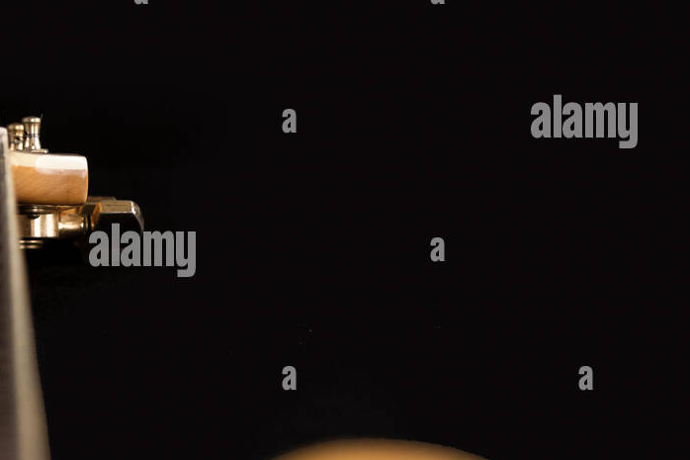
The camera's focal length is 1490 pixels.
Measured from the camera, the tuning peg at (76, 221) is 50.2 cm away.
